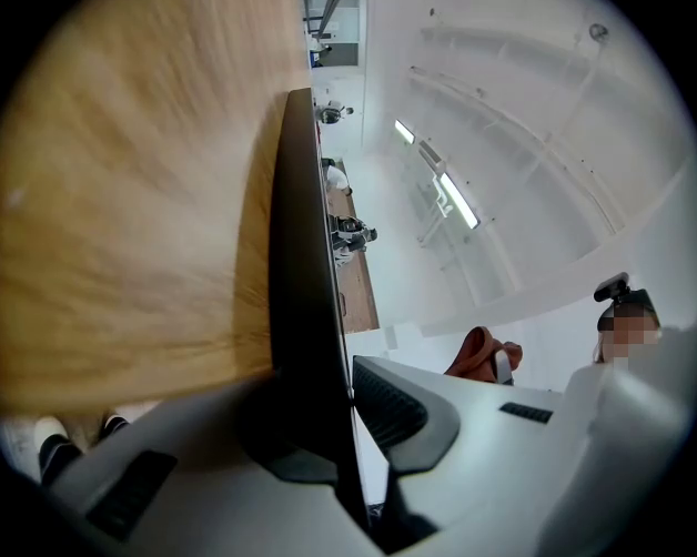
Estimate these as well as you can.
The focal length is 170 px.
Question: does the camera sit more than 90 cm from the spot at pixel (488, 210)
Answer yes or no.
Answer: Yes

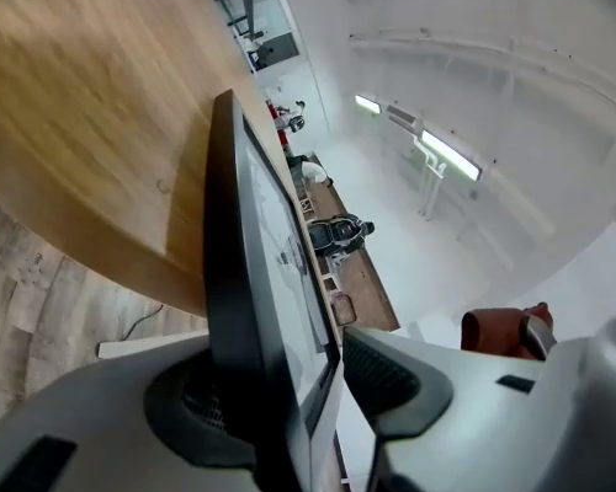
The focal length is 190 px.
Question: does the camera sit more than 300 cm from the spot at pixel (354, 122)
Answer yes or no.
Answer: Yes

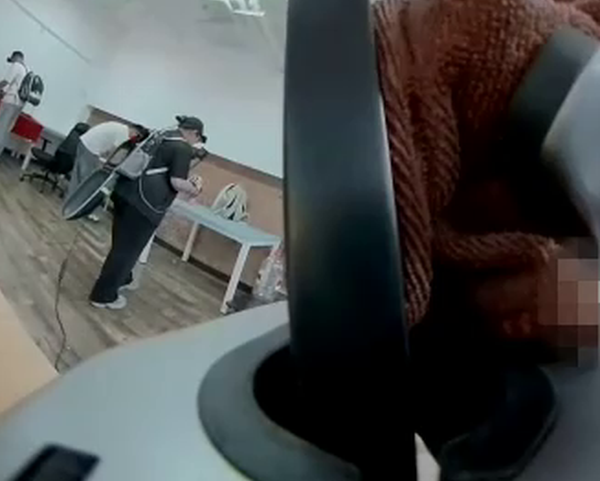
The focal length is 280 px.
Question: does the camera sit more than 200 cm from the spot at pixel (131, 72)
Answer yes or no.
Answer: Yes

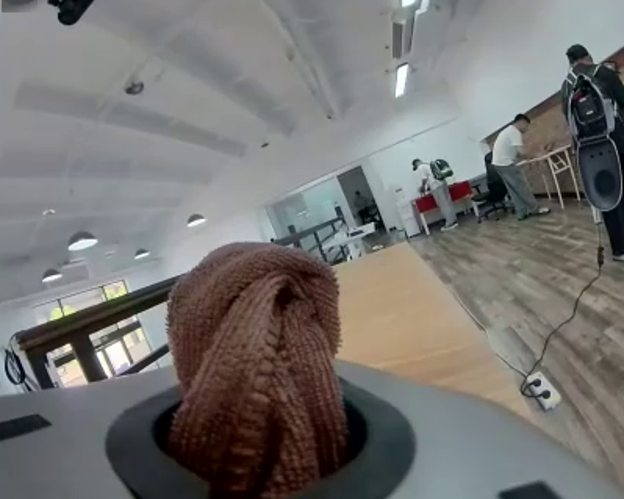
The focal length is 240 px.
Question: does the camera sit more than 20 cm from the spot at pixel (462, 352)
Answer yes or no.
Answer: Yes

